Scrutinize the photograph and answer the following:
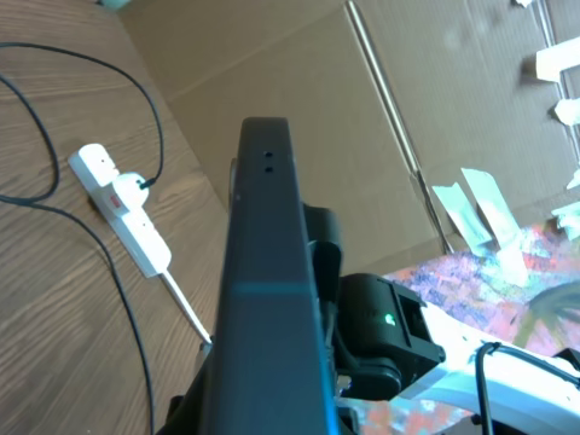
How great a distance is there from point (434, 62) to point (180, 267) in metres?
0.64

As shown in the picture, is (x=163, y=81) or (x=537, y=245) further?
(x=537, y=245)

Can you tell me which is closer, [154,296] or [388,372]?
[388,372]

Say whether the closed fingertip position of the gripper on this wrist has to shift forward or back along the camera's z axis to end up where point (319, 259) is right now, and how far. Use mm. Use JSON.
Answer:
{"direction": "forward", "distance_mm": 137}

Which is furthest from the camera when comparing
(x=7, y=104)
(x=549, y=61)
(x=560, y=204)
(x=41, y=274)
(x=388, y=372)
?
(x=560, y=204)

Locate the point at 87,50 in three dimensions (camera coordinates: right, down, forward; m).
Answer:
(-0.353, -0.292, 0.657)

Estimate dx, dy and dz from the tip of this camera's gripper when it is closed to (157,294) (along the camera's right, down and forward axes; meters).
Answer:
(-0.192, 0.082, 0.484)

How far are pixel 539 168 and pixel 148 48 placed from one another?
88.5cm

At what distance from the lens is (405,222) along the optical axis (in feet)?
3.08

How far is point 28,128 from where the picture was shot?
46.4 cm

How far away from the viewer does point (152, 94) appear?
828 mm

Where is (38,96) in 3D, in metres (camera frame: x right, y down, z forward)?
(-0.339, -0.164, 0.501)

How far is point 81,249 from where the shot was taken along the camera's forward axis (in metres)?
0.47

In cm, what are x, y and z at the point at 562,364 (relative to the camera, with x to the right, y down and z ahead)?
(23.5, 12.7, 35.4)

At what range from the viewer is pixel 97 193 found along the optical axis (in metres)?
0.52

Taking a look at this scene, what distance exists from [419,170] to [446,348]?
66.0cm

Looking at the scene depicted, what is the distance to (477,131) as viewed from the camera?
85.0 cm

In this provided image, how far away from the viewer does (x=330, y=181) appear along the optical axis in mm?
916

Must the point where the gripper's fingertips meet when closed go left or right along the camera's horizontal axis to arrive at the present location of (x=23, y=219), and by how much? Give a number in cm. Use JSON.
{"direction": "left", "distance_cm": 28.5}

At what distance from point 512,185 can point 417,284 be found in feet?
1.03

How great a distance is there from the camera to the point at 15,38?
1.650 ft

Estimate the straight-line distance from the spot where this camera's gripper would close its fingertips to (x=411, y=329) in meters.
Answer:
0.21

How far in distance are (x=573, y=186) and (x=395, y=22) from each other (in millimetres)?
520

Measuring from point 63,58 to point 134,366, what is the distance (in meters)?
0.48

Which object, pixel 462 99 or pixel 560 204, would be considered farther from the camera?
pixel 560 204

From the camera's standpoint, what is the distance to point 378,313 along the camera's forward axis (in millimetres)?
276

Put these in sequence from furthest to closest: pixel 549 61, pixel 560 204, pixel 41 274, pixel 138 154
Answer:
pixel 560 204 → pixel 549 61 → pixel 138 154 → pixel 41 274
